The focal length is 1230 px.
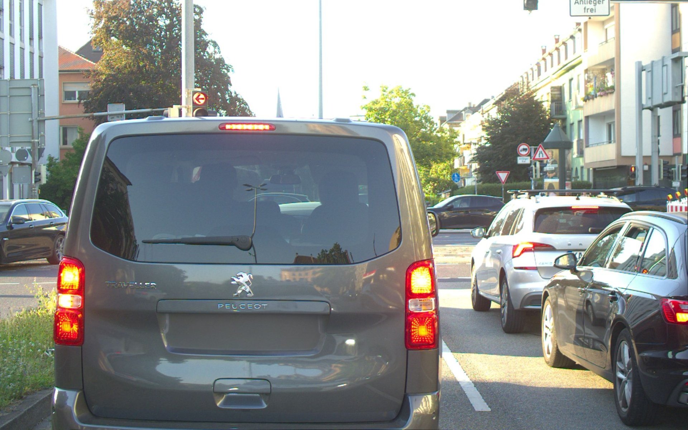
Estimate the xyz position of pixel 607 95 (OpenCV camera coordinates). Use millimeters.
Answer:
(15225, -6543, 70234)

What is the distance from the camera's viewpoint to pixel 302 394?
5449 millimetres

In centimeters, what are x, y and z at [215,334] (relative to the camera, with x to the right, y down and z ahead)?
(-57, 56, 559)

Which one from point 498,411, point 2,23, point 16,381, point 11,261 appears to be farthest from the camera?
point 2,23

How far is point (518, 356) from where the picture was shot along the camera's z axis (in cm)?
1198

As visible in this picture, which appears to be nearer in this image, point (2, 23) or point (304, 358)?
point (304, 358)

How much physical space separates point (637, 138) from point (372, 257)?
6321 centimetres

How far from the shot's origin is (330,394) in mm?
5488

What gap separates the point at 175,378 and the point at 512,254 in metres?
9.04

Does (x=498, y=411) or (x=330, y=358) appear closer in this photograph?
(x=330, y=358)

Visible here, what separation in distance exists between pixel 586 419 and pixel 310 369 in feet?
12.1

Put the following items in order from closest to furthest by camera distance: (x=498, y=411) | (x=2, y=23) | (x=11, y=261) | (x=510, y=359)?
1. (x=498, y=411)
2. (x=510, y=359)
3. (x=11, y=261)
4. (x=2, y=23)

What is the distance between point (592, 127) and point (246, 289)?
250 feet

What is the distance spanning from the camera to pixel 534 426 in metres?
8.23

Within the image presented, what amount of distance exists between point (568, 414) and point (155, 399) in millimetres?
4220

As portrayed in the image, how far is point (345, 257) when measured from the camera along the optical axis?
5.54 meters

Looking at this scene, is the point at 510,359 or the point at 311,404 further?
the point at 510,359

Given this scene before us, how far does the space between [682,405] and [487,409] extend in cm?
187

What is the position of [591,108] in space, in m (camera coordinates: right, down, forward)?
(15.41, -6.29, 75.72)

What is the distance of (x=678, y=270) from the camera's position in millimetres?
7880

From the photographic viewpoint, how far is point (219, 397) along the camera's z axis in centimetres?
547

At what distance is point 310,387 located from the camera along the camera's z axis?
553 centimetres

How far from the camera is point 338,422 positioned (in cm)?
546
